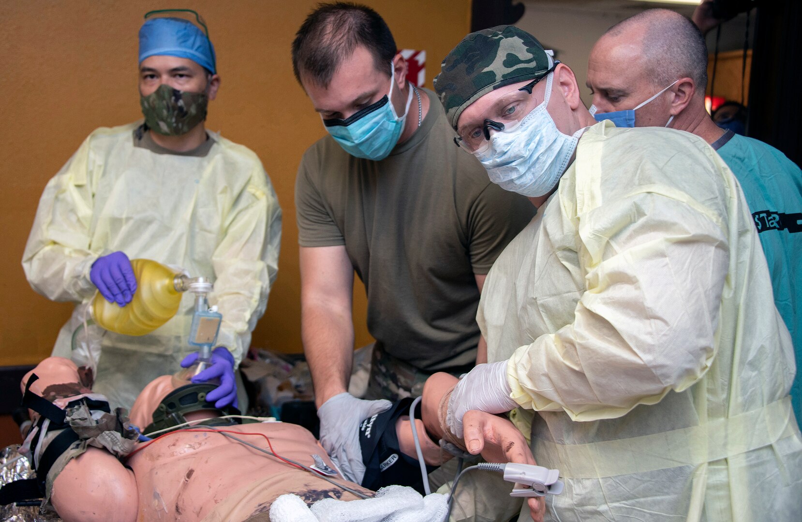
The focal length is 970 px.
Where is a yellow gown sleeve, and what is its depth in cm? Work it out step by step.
Pixel: (632, 301)
Opposite edges: (572, 417), (703, 166)
Size in the image = √((703 − 572)² + (417 − 166)²) = 283 px
Physical size ≈ 31.4 cm
Depth = focal length × physical size / size in the image = 970 × 31.4 / 283 = 107.6 cm
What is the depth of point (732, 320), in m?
1.127
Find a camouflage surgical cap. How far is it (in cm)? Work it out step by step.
Pixel: (487, 66)
Opposite edges: (437, 92), (537, 41)
Size in the image = √((537 − 437)² + (92 − 41)²) = 112 px
Physical size ≈ 15.0 cm
Depth = focal length × physical size / size in the image = 970 × 15.0 / 112 = 129.9 cm
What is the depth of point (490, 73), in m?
1.279
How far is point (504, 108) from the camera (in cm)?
128.3
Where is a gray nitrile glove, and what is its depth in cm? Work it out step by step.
Pixel: (347, 430)
Opposite edges: (343, 476), (349, 394)
Size in the image = √((349 − 343)² + (476 − 394)²) = 82 px
Physical size ≈ 12.9 cm
Depth = focal length × physical size / size in the image = 970 × 12.9 / 82 = 152.6 cm
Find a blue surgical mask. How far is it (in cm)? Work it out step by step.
Pixel: (530, 153)
Opposite edges: (498, 185), (556, 126)
Size in the image = √((556 − 498)² + (185 − 126)²) = 83 px
Physical size ≈ 10.9 cm
Depth = focal length × physical size / size in the image = 970 × 10.9 / 83 = 127.4 cm
